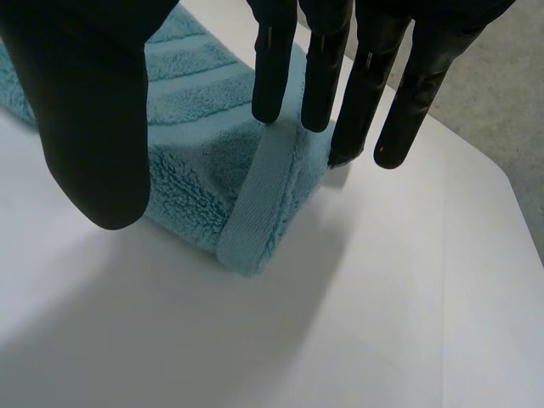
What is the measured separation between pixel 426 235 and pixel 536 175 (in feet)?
1.52

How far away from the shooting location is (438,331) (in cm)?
18.5

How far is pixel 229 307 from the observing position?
132mm

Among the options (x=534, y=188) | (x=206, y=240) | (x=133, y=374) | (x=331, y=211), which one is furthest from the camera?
(x=534, y=188)

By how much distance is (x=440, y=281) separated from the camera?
220 millimetres

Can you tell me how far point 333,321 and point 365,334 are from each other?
0.02m

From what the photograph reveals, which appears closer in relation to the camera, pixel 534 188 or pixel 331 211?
pixel 331 211

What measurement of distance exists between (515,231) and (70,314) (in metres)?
0.43

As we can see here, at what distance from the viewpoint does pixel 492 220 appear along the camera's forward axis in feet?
1.17

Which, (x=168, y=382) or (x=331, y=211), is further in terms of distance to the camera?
(x=331, y=211)

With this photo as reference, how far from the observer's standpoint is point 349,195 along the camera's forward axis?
0.767 ft

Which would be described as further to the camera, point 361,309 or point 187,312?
point 361,309

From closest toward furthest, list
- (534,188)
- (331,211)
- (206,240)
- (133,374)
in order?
(133,374)
(206,240)
(331,211)
(534,188)

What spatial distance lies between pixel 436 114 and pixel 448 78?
61 millimetres

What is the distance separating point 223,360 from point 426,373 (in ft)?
0.34

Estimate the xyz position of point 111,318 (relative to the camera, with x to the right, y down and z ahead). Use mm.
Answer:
(-52, 39, 110)

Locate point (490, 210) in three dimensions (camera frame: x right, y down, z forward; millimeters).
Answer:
(251, 10, 375)

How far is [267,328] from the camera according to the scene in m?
0.13

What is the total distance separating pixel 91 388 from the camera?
0.313ft

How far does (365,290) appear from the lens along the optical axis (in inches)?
7.00

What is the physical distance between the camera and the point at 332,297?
162 millimetres

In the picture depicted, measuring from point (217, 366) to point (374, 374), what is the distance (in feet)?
0.24

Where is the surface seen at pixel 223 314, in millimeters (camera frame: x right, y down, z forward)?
(-17, 44, 129)
